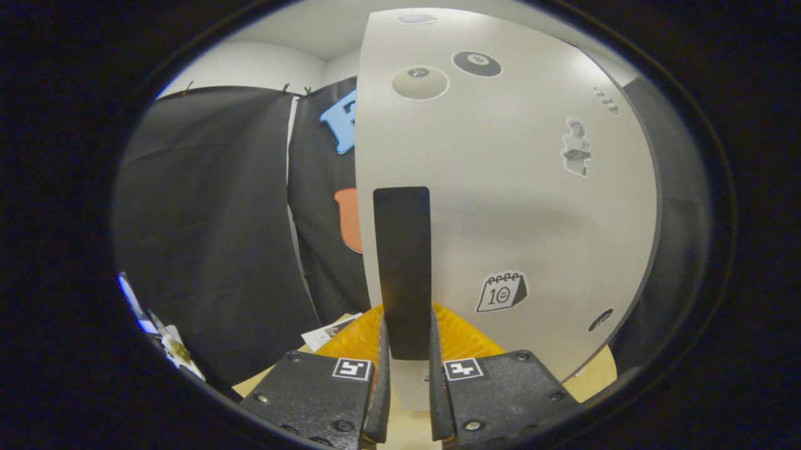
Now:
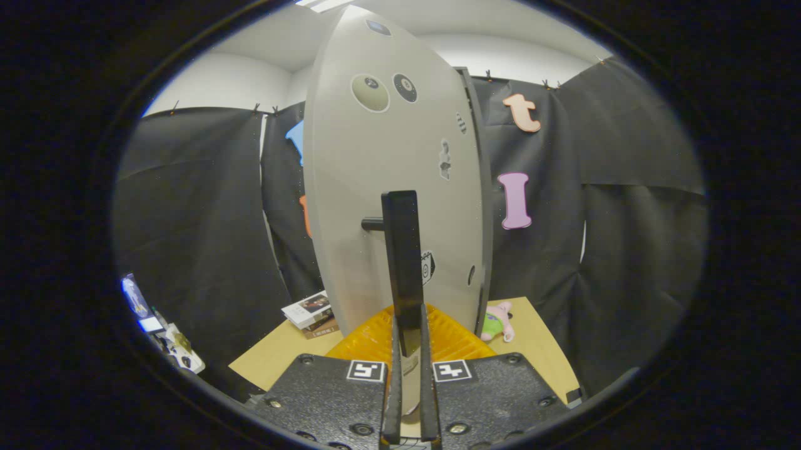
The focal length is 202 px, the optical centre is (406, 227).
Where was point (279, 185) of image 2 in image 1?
[310, 175]
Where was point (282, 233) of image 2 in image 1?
[310, 234]
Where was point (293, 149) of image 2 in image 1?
[328, 134]
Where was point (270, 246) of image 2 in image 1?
[294, 249]
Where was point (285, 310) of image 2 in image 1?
[307, 336]
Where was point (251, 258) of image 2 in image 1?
[270, 263]
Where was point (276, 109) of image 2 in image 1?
[309, 90]
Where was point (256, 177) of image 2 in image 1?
[281, 166]
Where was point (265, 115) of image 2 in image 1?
[296, 97]
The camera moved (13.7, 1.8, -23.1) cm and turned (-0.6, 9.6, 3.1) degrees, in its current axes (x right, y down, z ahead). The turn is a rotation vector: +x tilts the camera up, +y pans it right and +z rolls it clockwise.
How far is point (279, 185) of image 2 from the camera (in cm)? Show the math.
In image 1: (310, 175)
Lens distortion: too large to triangulate
Depth ≈ 98.9 cm
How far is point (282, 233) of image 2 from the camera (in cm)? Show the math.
In image 1: (310, 234)
Lens distortion: too large to triangulate
Depth ≈ 100.3 cm
